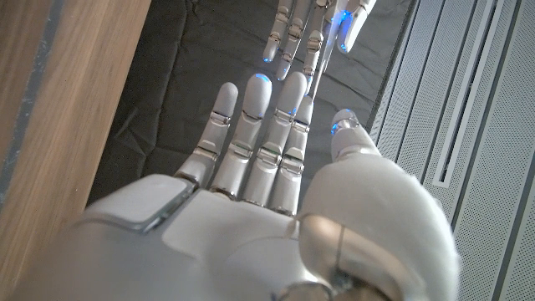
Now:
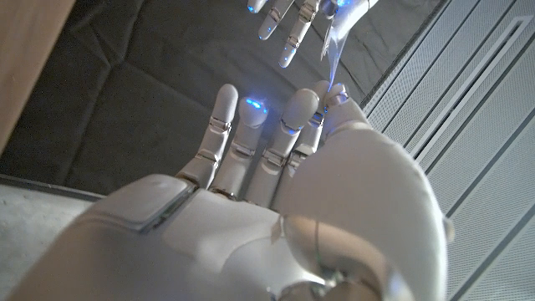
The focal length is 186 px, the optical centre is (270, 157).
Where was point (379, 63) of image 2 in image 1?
[375, 70]
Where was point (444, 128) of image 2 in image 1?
[470, 103]
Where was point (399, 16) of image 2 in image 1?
[378, 25]
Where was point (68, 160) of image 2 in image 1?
hidden
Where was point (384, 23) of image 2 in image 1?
[366, 36]
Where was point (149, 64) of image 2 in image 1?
[175, 142]
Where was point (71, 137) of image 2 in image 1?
hidden
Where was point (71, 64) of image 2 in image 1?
[116, 164]
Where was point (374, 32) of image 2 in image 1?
[360, 46]
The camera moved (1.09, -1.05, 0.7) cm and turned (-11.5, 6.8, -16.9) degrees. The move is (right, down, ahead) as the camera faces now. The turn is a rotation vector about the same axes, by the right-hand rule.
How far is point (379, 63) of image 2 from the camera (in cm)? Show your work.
Match in image 1: (375, 70)
Lens distortion: small, but non-square pixels can throw off triangulation
Estimated depth ≈ 73.6 cm
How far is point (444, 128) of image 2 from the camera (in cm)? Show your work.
Match in image 1: (470, 103)
Lens distortion: small
Corrected for the turn = (470, 103) rotated by (11.5, -6.8, 16.9) degrees = (446, 124)
Parallax in y = 124 − 128 = -4 px, too small to triangulate
Estimated depth ≈ 116.2 cm
